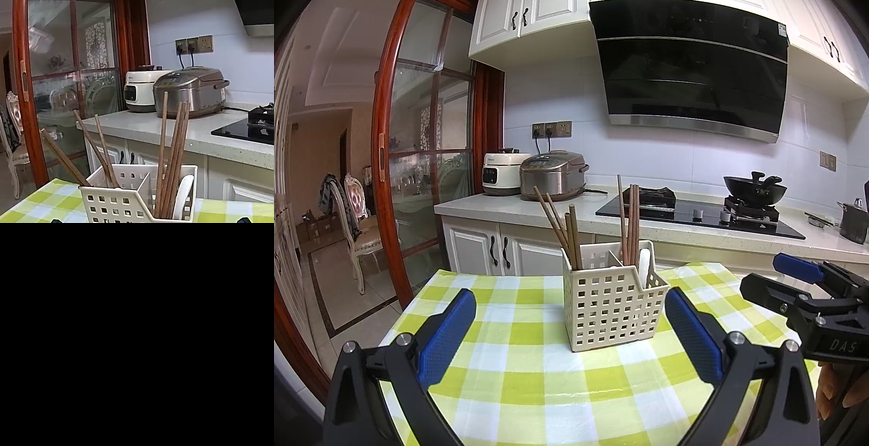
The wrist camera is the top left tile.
[request] distance from camera to the white spoon at pixel (183,195), in feet? Answer in JSON.
[reply] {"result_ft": 1.0}
[request] What's the length of the vector from the white spoon at pixel (183,195) to point (216,48), in feet? Answer in JSON.
[reply] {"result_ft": 3.5}
[request] How long would a straight line from point (9,158) to point (87,70) be, in feet? Answer in JSON.
[reply] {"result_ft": 4.5}
